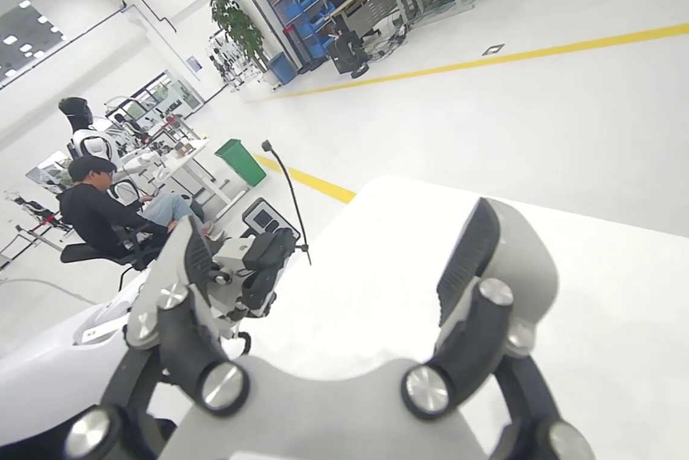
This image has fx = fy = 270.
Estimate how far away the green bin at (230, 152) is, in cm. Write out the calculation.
Physical size ≈ 49.7 cm
Edges: (224, 144), (260, 180)
Size in the image = √((260 − 224)² + (180 − 144)²) = 51 px
Distance = focal length × physical size ÷ size in the image = 270 × 49.7 ÷ 51 = 263.1 cm
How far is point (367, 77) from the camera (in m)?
3.268
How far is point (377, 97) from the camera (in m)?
2.693
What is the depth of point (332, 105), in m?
3.230
